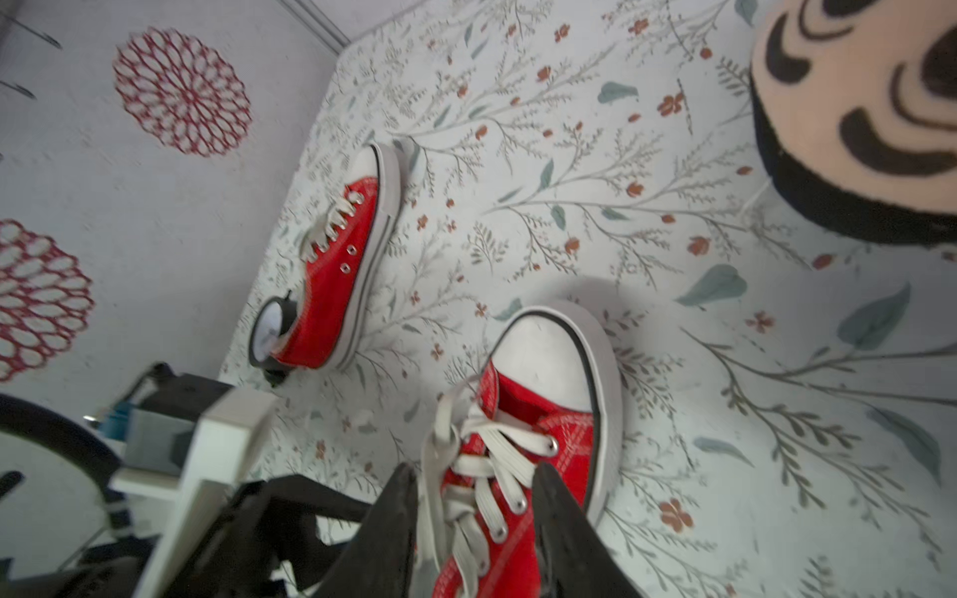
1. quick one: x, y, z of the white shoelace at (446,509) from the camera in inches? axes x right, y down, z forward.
(-0.6, 4.2, 7.0)
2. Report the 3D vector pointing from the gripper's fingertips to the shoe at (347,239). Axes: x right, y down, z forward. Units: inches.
(-5.2, -4.0, 10.0)
